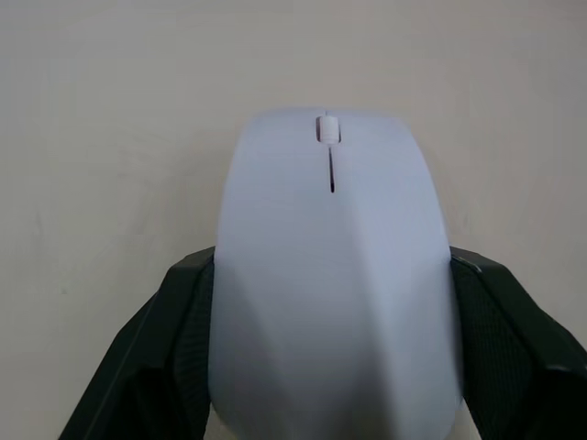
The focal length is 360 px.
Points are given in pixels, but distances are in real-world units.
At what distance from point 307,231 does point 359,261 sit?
13 millimetres

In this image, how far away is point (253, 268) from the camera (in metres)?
0.077

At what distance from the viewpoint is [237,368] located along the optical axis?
0.072 metres

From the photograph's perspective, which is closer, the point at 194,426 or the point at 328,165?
the point at 194,426

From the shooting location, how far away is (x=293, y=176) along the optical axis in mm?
89

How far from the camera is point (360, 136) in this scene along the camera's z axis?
0.102 m

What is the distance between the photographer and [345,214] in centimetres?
8.2

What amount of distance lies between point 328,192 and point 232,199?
2.4 cm

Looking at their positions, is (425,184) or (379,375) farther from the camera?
(425,184)

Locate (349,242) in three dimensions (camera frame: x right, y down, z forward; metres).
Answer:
(0.012, 0.005, 0.078)

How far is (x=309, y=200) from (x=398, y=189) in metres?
0.023

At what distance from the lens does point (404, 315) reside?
0.072 meters

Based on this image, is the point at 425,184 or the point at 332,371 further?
the point at 425,184

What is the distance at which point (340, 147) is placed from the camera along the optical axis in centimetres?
9.7

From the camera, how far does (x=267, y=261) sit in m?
0.077

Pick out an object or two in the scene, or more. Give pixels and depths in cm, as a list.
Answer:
- mouse (329, 274): 7.4 cm

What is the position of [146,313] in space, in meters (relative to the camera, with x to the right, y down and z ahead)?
(-0.027, 0.018, 0.066)
